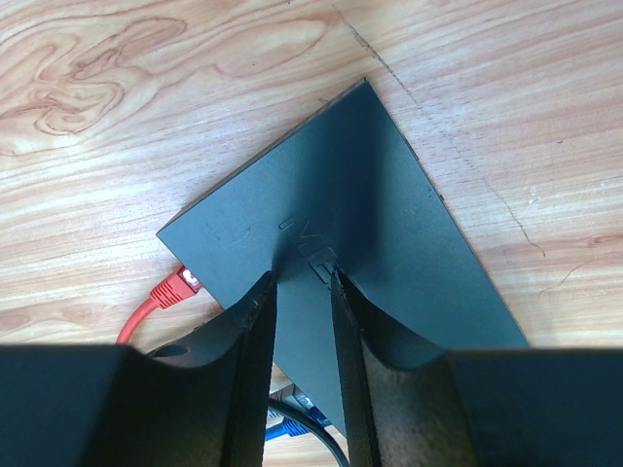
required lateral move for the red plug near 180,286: left
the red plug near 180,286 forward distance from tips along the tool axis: 1.0 centimetres
